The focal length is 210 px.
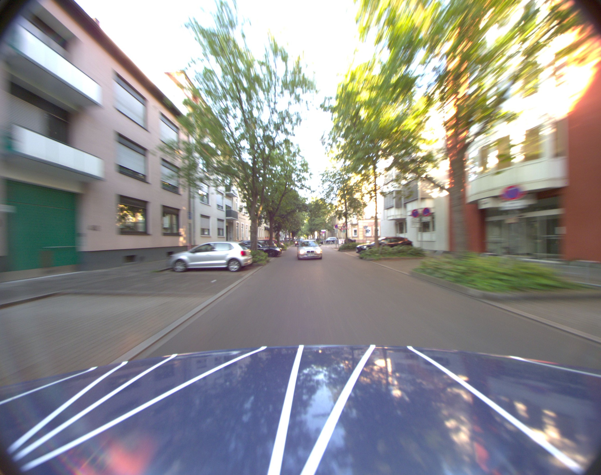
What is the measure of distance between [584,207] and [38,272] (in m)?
20.5

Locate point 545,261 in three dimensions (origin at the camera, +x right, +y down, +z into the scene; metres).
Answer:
(12.83, 1.11, 11.10)

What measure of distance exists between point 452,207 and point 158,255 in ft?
50.2

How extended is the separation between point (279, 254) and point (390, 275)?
10.2 meters

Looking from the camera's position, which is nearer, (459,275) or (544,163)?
(459,275)

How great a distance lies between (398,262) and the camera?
1287 cm

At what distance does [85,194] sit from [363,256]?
15.0 meters

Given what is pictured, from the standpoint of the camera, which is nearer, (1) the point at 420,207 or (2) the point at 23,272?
(2) the point at 23,272

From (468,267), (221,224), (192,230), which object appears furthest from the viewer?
(221,224)

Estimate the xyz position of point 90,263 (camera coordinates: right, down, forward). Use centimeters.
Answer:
(-887, 99, 887)

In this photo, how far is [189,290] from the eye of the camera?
6780 mm

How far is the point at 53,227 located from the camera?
784 cm

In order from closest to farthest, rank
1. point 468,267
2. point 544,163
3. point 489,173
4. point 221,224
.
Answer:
point 468,267 < point 544,163 < point 489,173 < point 221,224

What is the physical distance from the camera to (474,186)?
1198 centimetres

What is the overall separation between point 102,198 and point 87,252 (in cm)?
247

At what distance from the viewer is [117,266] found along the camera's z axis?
10193 millimetres

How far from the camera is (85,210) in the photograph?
8.71 m

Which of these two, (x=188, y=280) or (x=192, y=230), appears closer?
(x=188, y=280)

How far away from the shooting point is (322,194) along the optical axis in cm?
2520

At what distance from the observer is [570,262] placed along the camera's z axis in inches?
345

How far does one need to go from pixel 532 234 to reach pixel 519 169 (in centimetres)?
639

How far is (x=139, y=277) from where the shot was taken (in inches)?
335

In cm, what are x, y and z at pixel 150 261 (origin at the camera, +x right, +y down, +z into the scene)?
(-881, 128, 1228)
